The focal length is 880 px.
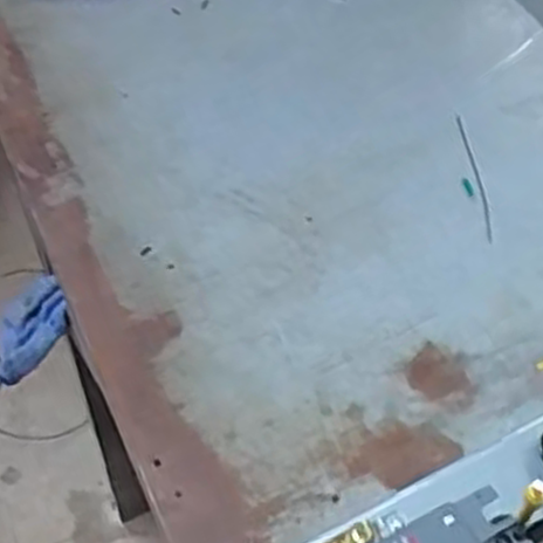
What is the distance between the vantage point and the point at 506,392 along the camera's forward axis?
0.53 metres

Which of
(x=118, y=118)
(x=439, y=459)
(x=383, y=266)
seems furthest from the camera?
(x=118, y=118)

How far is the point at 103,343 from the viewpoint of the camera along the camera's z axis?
1.778 ft

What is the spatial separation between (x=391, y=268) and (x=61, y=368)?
68.3 centimetres

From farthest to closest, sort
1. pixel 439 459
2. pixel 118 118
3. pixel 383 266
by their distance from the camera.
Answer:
1. pixel 118 118
2. pixel 383 266
3. pixel 439 459

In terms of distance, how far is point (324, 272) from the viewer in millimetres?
577

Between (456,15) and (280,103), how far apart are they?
0.673 ft

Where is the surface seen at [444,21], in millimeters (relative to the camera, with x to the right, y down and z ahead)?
(147, -213, 743)

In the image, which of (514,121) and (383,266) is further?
(514,121)

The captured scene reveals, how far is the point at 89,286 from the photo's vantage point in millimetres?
561

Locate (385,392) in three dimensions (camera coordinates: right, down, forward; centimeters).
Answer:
(6.7, 7.1, 53.1)

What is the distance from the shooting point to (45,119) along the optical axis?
2.086ft

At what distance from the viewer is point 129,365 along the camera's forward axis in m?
0.53

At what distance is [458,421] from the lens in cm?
51.8

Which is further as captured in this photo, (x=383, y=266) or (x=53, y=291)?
(x=53, y=291)

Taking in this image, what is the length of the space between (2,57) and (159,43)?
0.12m

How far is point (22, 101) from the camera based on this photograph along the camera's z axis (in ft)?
2.12

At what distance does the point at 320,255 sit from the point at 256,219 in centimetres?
5.1

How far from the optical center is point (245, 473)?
19.69 inches

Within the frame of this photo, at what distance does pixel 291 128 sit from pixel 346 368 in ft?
0.62

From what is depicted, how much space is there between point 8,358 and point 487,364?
0.34 metres

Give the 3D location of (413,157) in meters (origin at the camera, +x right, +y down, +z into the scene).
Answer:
(0.102, -0.083, 0.638)

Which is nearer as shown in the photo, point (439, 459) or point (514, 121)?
point (439, 459)
